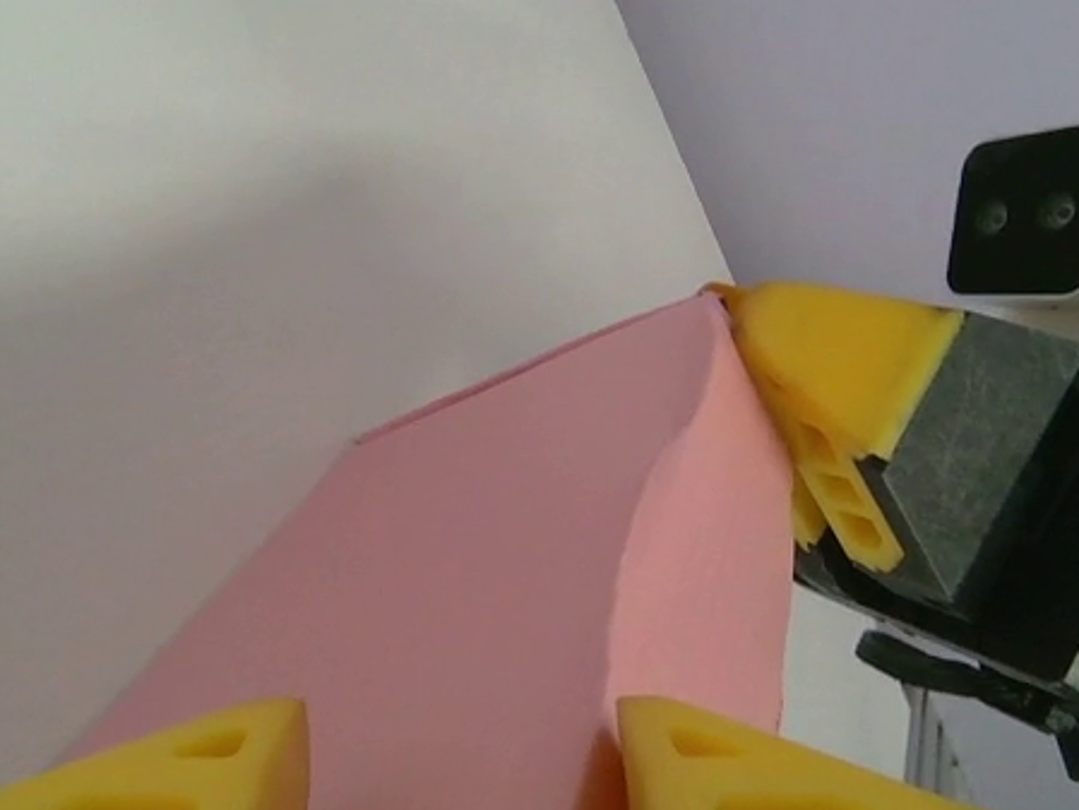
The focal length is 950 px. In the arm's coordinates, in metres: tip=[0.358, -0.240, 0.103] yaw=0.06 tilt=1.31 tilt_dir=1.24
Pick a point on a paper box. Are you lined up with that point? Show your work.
Paper box: at (486, 587)
Where the gripper would land if lowered straight down: (472, 743)
Gap right in the image ~ 0.021 m
Gap up in the image ~ 0.028 m
Image right, in the arm's axes = (cos(yaw), sin(yaw)) = (cos(0.06), sin(0.06)) = (0.998, 0.060)
Image up, in the arm's axes = (-sin(yaw), cos(yaw)) = (-0.060, 0.998)
Move = gap right * image right + gap up * image up = 0.021 * (0.998, 0.060) + 0.028 * (-0.060, 0.998) = (0.019, 0.029) m
New position = tip + move = (0.358, -0.240) + (0.019, 0.029) = (0.377, -0.211) m
Length of the move = sqrt(0.019**2 + 0.029**2) = 0.035 m
Lined up (within 0.02 m)? 0.035 >= 0.02, so no
